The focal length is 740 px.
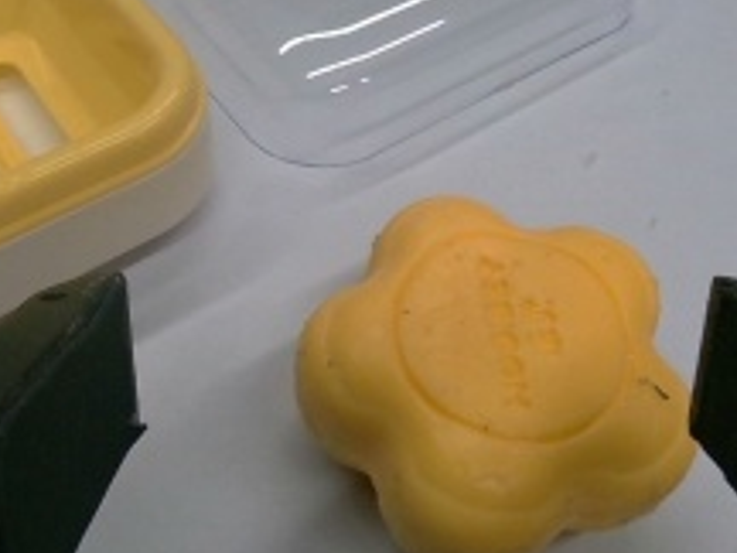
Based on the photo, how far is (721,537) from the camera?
0.443ft

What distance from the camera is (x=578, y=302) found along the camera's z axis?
12.0cm

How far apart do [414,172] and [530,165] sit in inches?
1.13

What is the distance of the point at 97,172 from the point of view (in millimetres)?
128

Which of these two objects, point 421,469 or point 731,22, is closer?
point 421,469

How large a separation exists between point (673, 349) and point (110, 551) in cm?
11.6

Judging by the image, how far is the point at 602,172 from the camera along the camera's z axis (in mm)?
183

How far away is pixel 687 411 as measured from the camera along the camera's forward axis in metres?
0.113

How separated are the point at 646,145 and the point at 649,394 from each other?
0.096 metres

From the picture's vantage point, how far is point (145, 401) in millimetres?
140

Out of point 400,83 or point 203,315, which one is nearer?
point 203,315

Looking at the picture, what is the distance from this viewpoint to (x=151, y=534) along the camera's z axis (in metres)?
0.127

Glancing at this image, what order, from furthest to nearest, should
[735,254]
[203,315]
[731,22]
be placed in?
1. [731,22]
2. [735,254]
3. [203,315]

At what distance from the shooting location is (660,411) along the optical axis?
111mm

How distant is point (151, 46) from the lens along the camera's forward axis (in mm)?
143

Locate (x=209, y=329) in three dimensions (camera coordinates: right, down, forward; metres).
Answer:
(-0.032, 0.011, 0.150)

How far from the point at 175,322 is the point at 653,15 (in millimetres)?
165

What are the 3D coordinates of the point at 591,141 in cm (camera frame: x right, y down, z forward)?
(5.6, -3.4, 18.8)

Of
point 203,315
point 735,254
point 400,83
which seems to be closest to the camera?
point 203,315

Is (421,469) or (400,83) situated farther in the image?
(400,83)

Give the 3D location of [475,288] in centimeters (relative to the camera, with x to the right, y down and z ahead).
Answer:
(1.7, 0.2, 11.9)

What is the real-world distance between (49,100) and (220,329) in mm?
71

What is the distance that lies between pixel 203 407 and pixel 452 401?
0.178 ft
